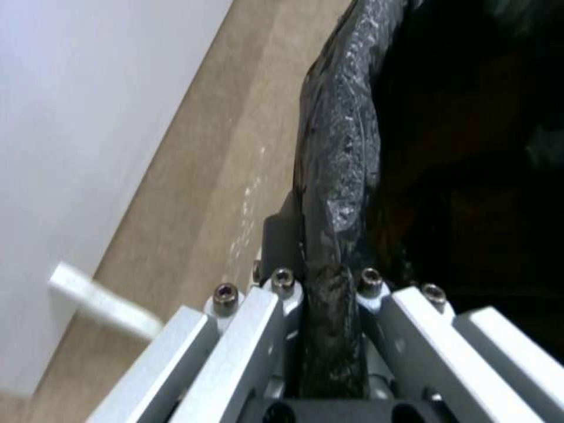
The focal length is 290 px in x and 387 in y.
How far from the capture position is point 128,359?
457 millimetres

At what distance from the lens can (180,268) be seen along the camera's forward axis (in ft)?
1.742

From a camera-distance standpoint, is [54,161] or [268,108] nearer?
[54,161]

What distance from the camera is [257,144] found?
67.8cm

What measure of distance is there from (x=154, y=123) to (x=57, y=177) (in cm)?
23.6

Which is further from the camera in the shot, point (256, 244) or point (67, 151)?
point (256, 244)

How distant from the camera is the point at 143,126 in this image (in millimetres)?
545

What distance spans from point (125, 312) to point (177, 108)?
0.377 meters

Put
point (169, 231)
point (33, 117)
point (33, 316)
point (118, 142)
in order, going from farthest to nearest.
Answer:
point (169, 231) → point (118, 142) → point (33, 316) → point (33, 117)

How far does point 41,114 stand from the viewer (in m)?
0.330

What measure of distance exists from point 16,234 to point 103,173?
0.480 feet

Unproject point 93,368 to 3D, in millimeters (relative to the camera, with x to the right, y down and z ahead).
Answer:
(-292, 184, 443)

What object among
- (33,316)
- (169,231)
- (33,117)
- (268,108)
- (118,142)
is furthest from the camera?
(268,108)

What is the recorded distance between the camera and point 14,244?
0.328m

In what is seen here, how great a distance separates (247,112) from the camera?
28.27 inches

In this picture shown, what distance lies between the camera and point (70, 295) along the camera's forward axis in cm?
40.1

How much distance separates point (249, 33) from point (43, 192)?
2.159 feet

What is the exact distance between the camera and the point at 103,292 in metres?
0.428

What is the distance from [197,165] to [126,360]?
1.036ft

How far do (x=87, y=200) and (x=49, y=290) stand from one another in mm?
106

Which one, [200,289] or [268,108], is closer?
[200,289]

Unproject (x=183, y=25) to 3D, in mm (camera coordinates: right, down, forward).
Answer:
(-211, -299, 613)

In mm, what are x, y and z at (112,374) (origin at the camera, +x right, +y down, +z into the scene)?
(-263, 191, 444)
